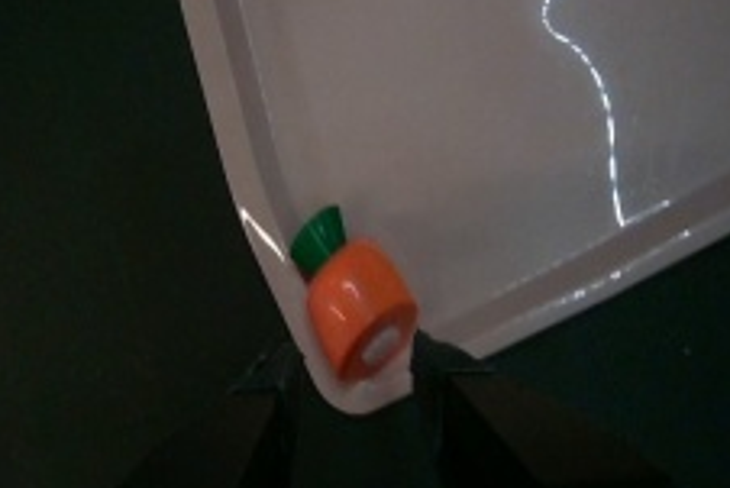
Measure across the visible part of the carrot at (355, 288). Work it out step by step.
True span ≈ 3.4 cm
Edge pixels: (309, 312), (396, 268)
Apparent span = √((396 - 309)² + (312 - 268)²) = 97 px
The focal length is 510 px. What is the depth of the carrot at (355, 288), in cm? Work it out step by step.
Distance from the camera = focal length × true span / apparent span = 510 × 3.4 / 97 = 17.9 cm
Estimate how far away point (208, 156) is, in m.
0.212
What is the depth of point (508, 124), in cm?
19.4
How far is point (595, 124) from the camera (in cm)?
19.0
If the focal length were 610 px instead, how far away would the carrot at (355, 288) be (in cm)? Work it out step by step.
Distance from the camera = focal length × true span / apparent span = 610 × 3.4 / 97 = 21.4 cm
